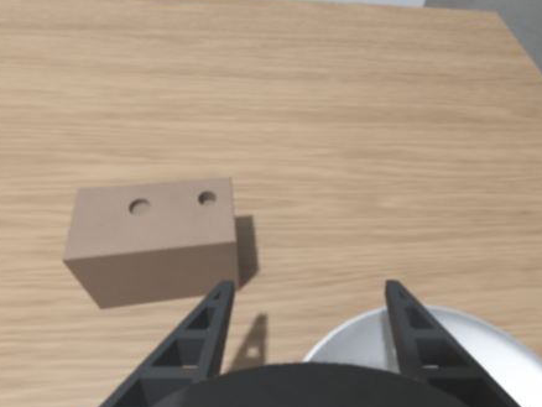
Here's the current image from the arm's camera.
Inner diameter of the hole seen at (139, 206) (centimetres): 0.9 centimetres
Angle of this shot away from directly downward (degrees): 35 degrees
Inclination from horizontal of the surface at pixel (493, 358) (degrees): 26 degrees
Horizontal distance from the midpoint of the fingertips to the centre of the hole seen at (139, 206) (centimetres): 8.1 centimetres
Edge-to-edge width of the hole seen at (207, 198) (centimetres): 0.8 centimetres
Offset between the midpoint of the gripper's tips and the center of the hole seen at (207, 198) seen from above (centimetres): 6.3 centimetres
